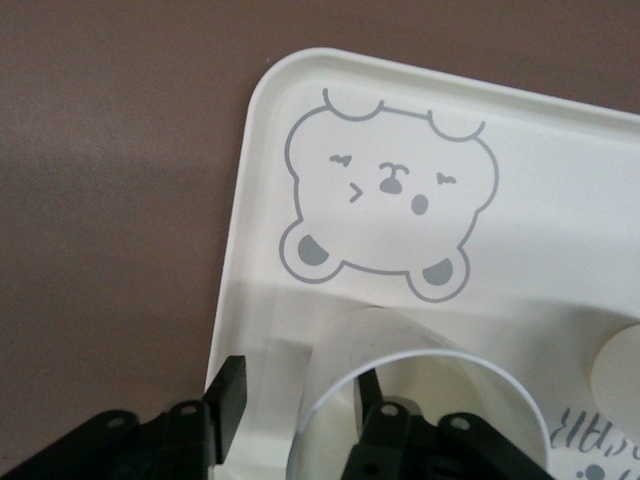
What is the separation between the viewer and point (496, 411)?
150 millimetres

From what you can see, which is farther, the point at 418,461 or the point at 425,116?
the point at 425,116

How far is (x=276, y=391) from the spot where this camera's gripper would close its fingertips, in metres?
0.030

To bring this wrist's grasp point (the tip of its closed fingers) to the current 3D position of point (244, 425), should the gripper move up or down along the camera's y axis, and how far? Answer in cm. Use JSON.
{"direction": "down", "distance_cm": 2.7}

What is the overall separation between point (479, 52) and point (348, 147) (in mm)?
78

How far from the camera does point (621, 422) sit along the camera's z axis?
182 millimetres

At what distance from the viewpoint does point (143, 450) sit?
10.6 centimetres

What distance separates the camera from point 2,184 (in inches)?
6.92

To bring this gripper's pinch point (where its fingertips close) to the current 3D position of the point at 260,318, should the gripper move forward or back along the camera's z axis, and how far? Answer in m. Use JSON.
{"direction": "forward", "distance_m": 0.022}

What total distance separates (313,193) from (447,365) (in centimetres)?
10.4

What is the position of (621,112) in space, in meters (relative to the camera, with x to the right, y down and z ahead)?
(0.141, -0.062, 0.181)

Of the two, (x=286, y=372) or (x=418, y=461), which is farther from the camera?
(x=286, y=372)

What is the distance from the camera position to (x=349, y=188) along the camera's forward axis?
0.183m

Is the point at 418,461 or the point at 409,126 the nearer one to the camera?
the point at 418,461

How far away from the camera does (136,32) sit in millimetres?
173

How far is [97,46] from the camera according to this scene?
173mm

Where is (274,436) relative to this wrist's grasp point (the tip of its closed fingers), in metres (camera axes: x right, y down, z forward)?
(-0.014, 0.033, 0.028)

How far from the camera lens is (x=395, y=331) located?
152 mm

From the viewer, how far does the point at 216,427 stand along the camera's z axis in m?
0.131

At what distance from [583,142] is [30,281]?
0.274 metres

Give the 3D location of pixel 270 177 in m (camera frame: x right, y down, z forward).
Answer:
(-0.024, -0.031, 0.180)

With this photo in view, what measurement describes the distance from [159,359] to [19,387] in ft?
0.221

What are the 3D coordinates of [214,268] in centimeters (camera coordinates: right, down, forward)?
(-5.2, 1.2, 18.6)

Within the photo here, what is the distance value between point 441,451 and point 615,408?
0.440ft

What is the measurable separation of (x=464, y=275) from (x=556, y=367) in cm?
7.1
